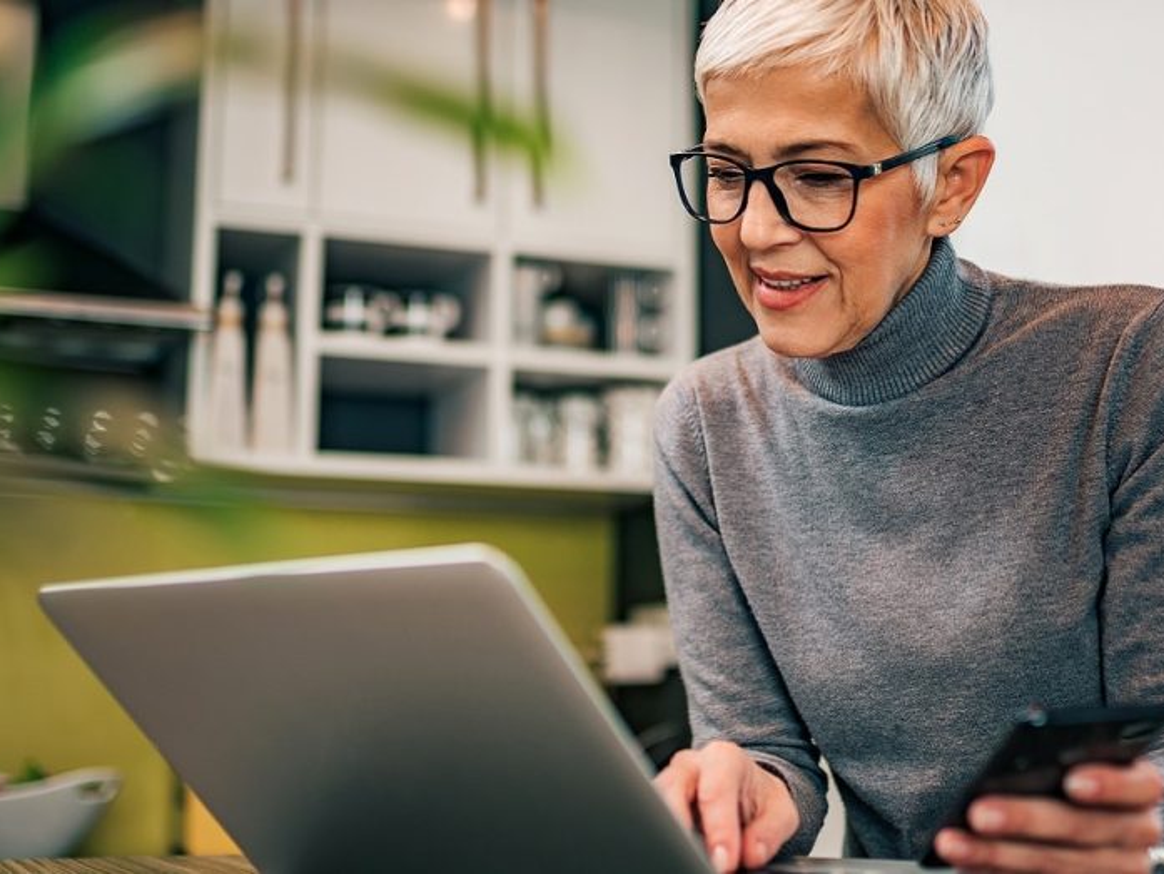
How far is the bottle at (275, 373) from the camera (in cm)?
307.0
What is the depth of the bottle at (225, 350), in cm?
303.3
